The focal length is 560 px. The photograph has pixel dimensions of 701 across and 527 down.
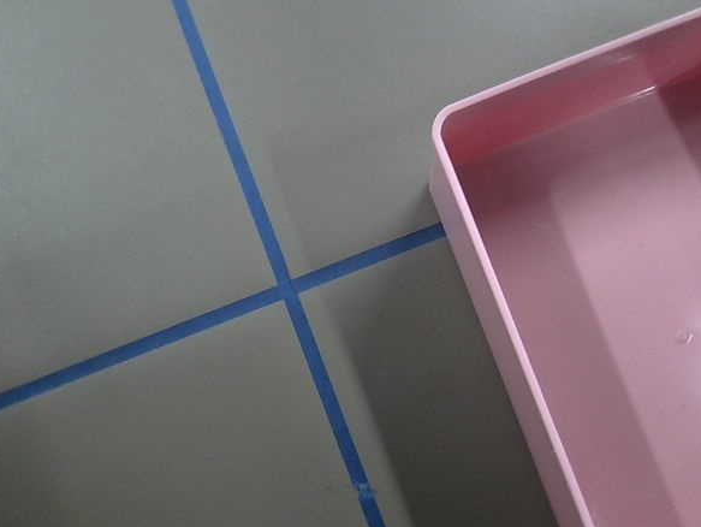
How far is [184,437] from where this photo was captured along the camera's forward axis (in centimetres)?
36.5

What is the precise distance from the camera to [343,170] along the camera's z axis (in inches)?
14.74

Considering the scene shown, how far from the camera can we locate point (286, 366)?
0.37m

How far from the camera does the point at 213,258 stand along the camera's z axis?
1.220ft

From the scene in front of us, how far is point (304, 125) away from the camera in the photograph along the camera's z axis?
377 millimetres

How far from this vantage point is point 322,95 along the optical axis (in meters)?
0.38

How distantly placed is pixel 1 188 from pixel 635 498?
0.46m

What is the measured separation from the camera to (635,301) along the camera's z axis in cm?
36.1

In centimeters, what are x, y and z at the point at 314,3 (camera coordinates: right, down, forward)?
(-2.5, -17.9, 38.3)

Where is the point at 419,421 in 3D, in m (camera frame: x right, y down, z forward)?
(0.044, 0.102, 0.362)

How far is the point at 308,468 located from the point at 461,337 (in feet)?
0.43

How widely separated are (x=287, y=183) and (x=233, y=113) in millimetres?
61

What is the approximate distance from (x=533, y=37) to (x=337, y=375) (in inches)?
10.28

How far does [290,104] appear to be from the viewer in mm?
378

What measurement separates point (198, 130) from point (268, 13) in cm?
9.4

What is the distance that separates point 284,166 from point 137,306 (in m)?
0.14

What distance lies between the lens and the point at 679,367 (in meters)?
0.36

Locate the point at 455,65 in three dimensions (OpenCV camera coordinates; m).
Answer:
(0.070, -0.133, 0.378)
